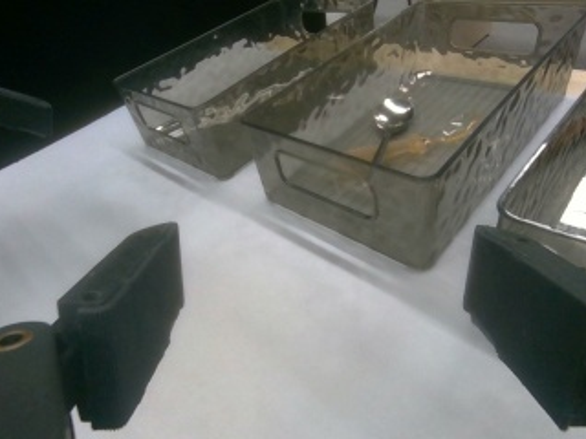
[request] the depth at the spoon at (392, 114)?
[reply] Approximately 365 millimeters.
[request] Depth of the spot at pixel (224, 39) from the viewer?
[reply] I'd estimate 486 millimeters.
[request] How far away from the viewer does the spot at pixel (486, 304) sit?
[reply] 89 millimeters, roughly.
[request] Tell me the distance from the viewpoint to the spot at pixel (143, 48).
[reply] Estimated at 679 millimeters.
